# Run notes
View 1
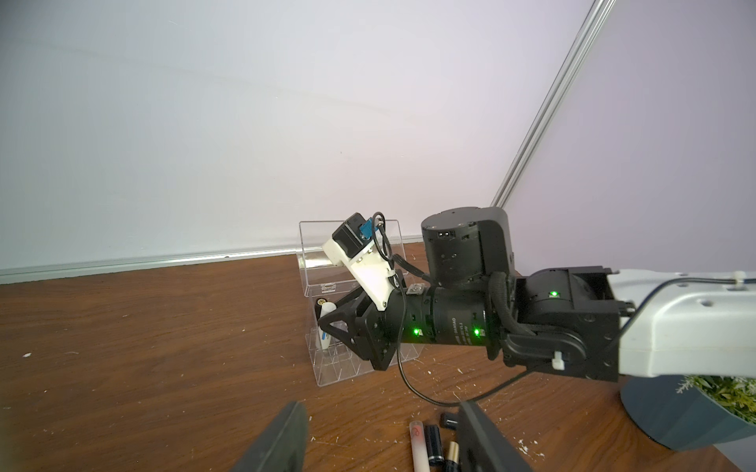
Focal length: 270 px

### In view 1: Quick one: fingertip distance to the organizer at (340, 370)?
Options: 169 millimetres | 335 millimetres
335 millimetres

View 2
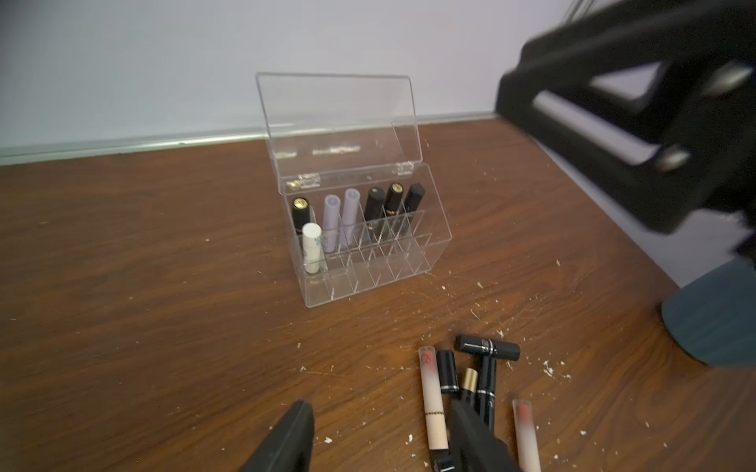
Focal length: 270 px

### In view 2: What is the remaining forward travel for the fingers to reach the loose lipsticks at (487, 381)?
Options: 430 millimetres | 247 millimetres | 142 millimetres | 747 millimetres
142 millimetres

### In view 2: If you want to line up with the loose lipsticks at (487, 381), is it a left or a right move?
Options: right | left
right

